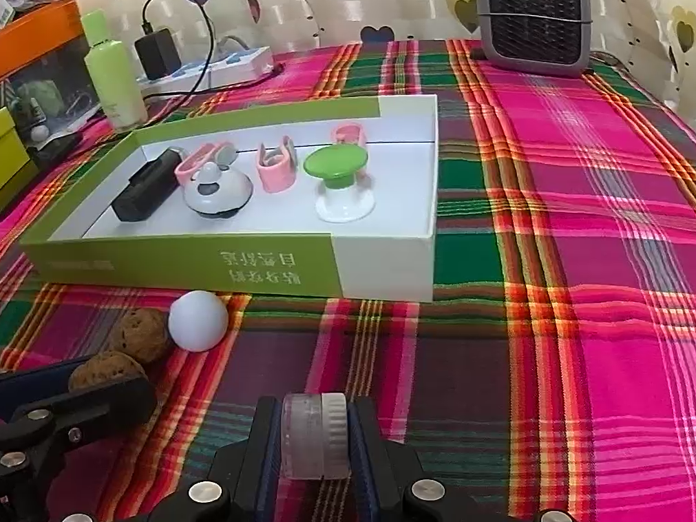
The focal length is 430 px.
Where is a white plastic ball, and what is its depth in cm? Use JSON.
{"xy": [196, 315], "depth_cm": 16.6}
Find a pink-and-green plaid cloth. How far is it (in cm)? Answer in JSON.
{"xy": [621, 352], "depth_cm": 13.2}
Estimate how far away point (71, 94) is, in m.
0.570
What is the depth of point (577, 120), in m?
0.260
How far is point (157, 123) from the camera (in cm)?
42.3
